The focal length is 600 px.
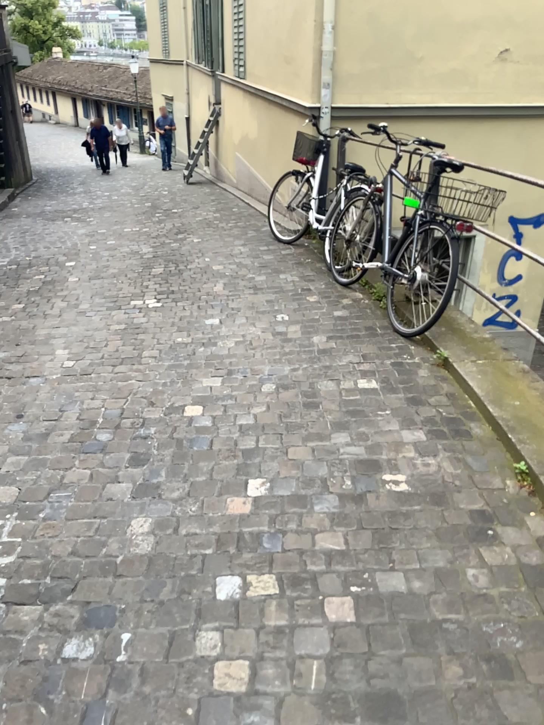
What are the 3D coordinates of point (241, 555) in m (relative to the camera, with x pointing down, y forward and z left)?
(0.66, 1.96, 0.10)

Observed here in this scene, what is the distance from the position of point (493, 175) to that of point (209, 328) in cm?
191

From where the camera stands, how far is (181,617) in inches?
67.8

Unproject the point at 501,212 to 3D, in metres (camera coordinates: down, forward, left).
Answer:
(-0.78, 3.27, -1.26)

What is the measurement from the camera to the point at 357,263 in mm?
4410

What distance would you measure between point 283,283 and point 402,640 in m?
3.33

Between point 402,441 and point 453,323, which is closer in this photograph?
point 402,441

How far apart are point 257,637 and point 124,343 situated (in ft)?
7.81

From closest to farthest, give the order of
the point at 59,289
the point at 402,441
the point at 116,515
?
the point at 116,515 < the point at 402,441 < the point at 59,289

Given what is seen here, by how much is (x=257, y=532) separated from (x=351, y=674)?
0.61 metres

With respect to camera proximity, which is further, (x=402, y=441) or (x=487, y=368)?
(x=487, y=368)

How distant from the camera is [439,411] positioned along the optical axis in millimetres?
2781

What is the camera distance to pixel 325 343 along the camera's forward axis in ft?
11.7

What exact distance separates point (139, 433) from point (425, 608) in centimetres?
146

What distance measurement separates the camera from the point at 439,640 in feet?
5.34

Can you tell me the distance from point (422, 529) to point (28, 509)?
4.64ft

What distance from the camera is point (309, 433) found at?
8.69 ft

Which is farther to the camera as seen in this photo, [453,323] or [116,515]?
[453,323]

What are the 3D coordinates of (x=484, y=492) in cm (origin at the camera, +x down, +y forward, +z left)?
(52, 223, -80)

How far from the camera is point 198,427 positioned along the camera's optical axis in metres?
2.71

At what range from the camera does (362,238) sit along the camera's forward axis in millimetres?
4391

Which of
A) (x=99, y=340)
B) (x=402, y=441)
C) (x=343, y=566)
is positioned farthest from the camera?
(x=99, y=340)

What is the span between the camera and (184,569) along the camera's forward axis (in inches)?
74.8
